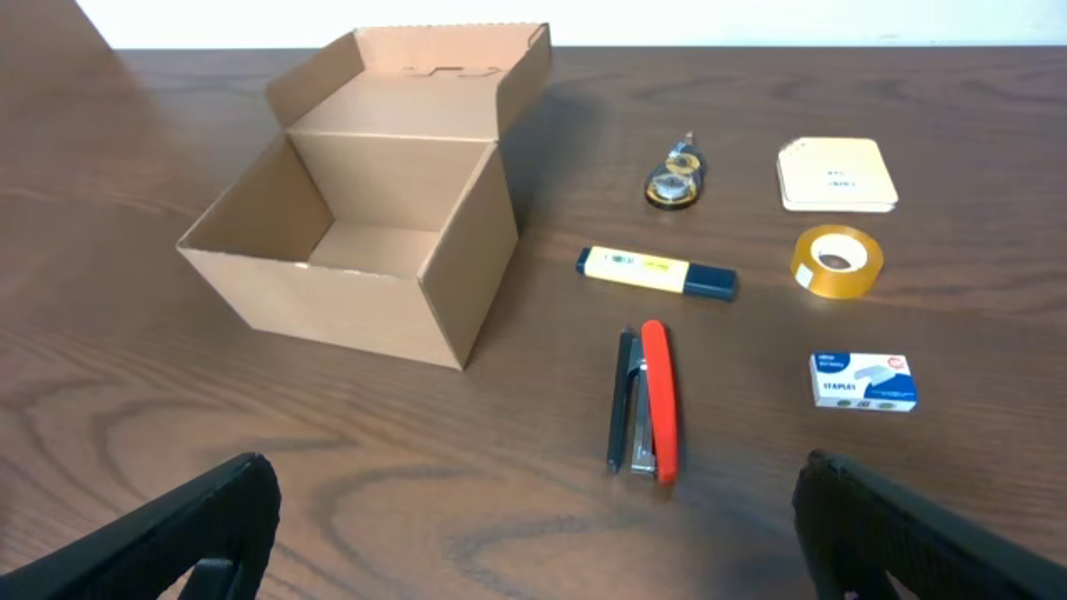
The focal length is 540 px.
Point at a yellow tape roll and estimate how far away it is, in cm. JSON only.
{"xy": [839, 259], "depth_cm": 37.5}
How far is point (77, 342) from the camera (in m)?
0.468
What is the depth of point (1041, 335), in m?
0.334
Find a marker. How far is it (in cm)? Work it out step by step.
Pixel: (627, 267)
Endpoints: (579, 260), (735, 286)
Apparent size = √((735 − 579)² + (286 − 260)²) = 158 px
Actual size ≈ 11.4 cm
Depth = focal length × actual size / apparent size = 540 × 11.4 / 158 = 39.0 cm
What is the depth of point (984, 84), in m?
0.494
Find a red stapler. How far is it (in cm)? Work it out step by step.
Pixel: (642, 372)
Endpoints: (614, 402), (674, 402)
Apparent size = 674 − 614 = 60 px
Actual size ≈ 3.8 cm
Depth = focal length × actual size / apparent size = 540 × 3.8 / 60 = 34.2 cm
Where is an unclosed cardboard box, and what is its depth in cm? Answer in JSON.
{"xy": [350, 247], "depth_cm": 48.7}
